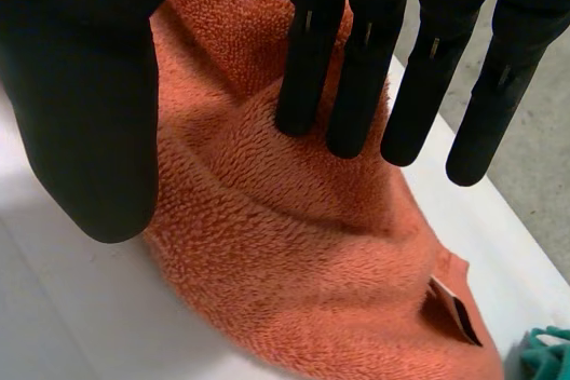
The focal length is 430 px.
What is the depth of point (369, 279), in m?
0.156
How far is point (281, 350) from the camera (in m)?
0.139
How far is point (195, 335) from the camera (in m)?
0.129
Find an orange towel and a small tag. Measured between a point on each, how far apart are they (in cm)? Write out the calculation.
Orange towel: at (303, 249), depth ~ 13.6 cm
Small tag: at (451, 301), depth ~ 19.4 cm
Gap across the image ~ 7.2 cm
Depth gap = 19.4 - 13.6 = 5.8 cm
Straight-line distance = sqrt(gap across the image**2 + depth gap**2) = sqrt(7.2**2 + 5.8**2) = 9.2 cm
